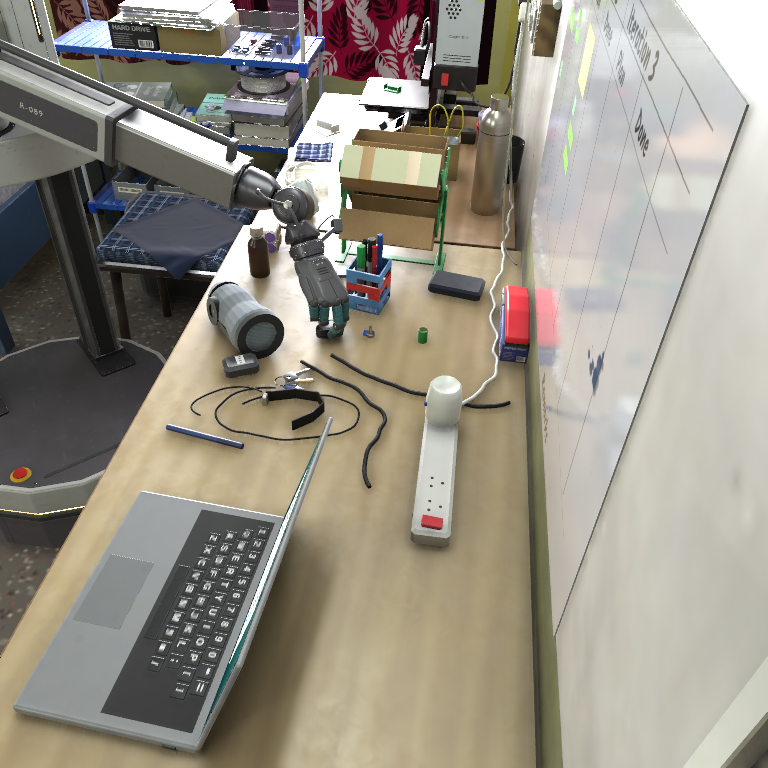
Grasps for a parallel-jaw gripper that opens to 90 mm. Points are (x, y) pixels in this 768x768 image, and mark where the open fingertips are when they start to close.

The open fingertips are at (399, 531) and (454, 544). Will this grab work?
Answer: No

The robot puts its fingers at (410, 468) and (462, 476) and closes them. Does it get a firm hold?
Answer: Yes

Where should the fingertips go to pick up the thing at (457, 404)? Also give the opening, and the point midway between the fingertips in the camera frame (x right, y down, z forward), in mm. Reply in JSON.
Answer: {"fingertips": [[411, 472], [460, 478]], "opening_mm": 76, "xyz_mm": [80, 141, 1110]}

